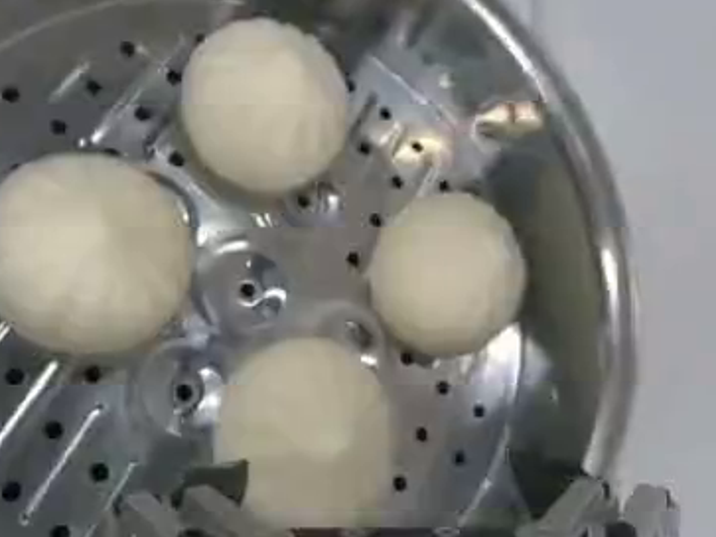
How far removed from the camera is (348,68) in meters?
0.325

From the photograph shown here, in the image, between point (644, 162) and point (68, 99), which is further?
point (644, 162)

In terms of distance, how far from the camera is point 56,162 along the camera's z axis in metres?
0.234

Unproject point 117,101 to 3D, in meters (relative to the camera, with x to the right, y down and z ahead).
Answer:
(-0.104, -0.071, 0.287)

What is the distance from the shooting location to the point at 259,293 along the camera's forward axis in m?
0.284

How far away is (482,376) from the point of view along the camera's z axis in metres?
0.306

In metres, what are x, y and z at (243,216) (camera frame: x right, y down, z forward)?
(-0.051, -0.022, 0.291)

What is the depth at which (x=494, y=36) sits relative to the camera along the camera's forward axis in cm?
30.0

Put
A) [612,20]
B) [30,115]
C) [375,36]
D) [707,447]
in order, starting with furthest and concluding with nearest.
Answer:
1. [612,20]
2. [707,447]
3. [375,36]
4. [30,115]

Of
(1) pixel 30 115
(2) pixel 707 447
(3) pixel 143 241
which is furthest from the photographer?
(2) pixel 707 447

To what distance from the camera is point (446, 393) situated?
11.85 inches

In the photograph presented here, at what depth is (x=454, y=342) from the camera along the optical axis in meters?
0.281

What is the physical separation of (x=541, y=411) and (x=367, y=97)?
0.170 m

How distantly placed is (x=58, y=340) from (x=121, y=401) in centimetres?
3.7

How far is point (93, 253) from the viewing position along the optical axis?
0.730ft

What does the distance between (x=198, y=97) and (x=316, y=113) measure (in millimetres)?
49

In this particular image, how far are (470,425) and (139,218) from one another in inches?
6.73

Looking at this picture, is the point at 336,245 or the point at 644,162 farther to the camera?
the point at 644,162

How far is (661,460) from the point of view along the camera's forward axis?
0.435 metres

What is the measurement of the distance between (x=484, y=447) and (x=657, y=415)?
0.210m

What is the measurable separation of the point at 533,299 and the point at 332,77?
0.134 meters

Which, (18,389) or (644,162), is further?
(644,162)

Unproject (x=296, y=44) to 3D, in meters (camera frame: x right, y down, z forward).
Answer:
(-0.026, -0.092, 0.279)
